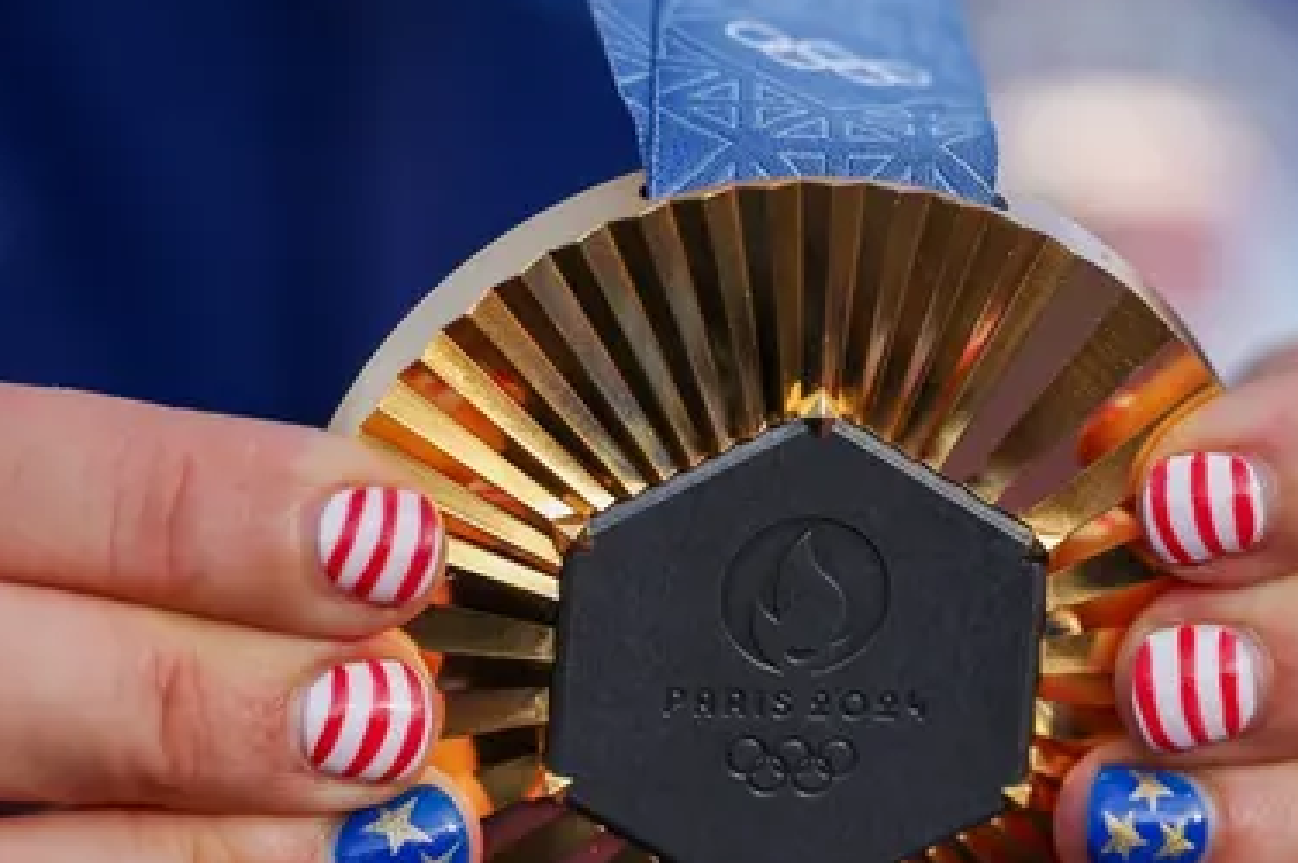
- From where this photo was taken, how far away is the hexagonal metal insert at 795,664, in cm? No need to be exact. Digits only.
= 37
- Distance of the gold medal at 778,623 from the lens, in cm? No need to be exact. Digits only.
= 36
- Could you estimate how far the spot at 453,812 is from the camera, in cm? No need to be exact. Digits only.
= 36
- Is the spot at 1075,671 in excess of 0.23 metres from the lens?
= yes
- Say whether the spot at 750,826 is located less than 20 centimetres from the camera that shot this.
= no
